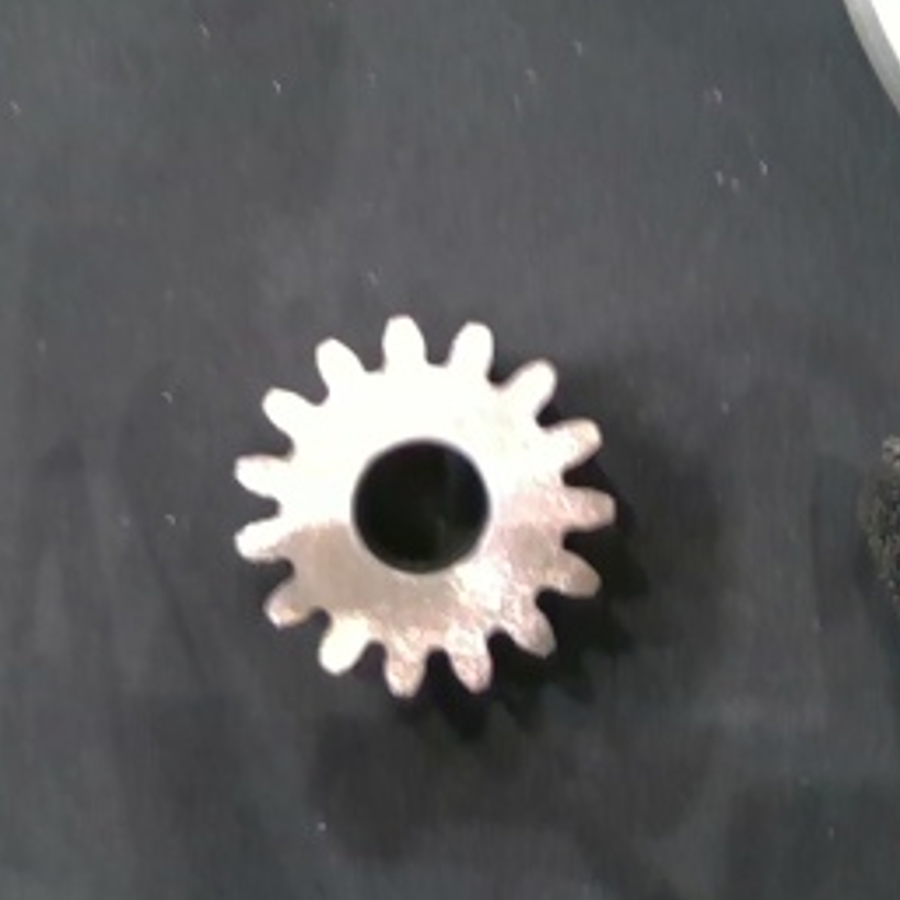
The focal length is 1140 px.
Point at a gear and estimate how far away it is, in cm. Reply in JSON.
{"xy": [411, 600], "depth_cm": 12.9}
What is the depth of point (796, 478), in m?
0.147
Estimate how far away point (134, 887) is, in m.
0.158
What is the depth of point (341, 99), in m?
0.149
